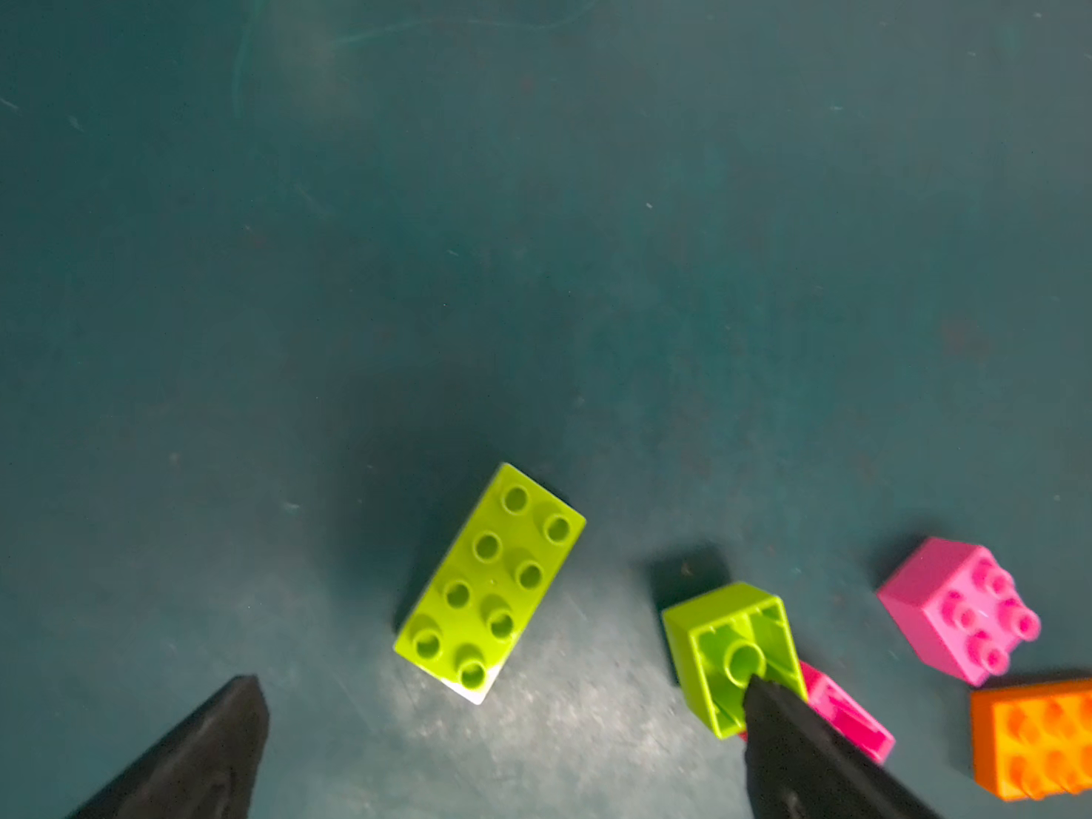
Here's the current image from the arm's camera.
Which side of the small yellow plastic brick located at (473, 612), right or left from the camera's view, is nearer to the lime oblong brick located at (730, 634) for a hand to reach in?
Right

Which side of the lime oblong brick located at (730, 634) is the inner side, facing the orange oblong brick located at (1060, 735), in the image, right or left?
Right

